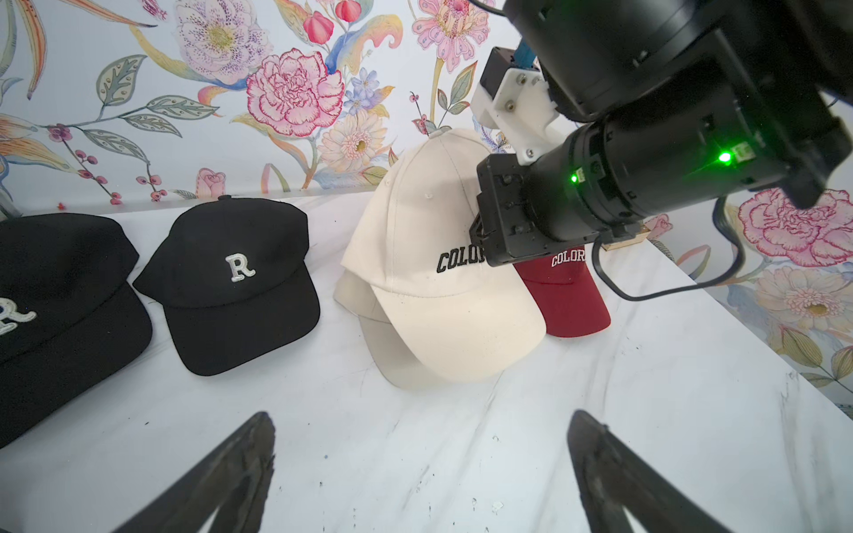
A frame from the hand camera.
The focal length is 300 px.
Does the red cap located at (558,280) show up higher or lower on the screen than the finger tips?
Higher.
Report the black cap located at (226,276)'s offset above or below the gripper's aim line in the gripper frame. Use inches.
3.7 down
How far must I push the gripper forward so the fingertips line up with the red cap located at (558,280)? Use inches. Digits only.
13.5
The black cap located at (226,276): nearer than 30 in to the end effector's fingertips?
Yes.
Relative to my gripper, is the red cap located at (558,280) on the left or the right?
right
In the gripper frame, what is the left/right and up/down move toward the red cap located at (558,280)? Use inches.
8.4 right, 6.0 down
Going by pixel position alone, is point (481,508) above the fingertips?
No.
